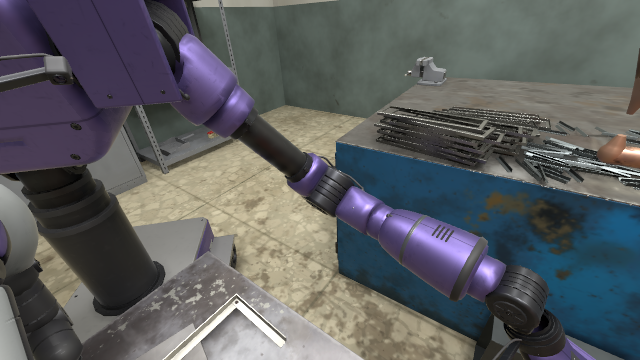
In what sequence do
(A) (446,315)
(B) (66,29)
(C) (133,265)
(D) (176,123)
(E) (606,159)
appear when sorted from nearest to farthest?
(E) (606,159) → (B) (66,29) → (C) (133,265) → (A) (446,315) → (D) (176,123)

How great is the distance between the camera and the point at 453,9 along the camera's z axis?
2098 millimetres

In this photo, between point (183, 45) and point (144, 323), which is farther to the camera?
point (183, 45)

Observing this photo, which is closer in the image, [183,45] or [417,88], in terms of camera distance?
[183,45]

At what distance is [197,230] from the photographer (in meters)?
1.085

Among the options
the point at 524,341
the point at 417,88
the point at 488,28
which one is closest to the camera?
the point at 524,341

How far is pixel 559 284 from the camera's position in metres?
0.676

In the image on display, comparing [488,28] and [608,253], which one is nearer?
[608,253]

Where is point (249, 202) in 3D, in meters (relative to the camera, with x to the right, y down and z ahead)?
(-0.464, 0.148, 1.719)

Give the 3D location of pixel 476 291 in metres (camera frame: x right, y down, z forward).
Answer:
(0.296, 0.211, 0.493)

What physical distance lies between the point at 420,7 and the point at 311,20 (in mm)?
1171

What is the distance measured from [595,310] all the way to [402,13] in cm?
245.5

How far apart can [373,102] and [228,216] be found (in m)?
2.016

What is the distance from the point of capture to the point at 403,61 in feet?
8.182

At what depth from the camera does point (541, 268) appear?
68.2 centimetres

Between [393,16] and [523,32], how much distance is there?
40.36 inches

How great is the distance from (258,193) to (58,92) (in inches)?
55.89

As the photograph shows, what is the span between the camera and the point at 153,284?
85.1cm

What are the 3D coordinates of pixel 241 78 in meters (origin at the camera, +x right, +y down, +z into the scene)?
(-0.891, -1.152, 2.961)

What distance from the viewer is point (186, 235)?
3.487 feet

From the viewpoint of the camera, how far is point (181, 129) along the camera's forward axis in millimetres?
2565

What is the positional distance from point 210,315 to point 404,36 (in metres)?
2.710

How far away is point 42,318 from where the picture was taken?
8.95 inches
